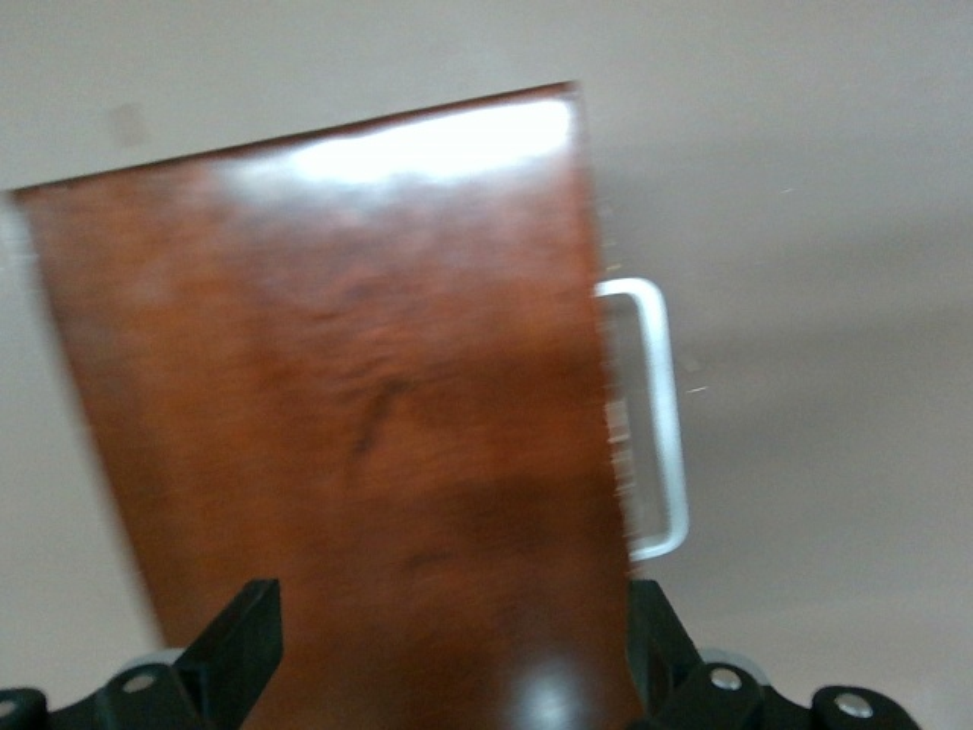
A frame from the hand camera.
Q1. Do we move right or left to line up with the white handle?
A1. Right.

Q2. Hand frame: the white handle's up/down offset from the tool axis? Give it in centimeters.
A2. Up 7.4 cm.

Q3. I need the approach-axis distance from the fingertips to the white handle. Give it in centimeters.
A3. 31.7 cm.

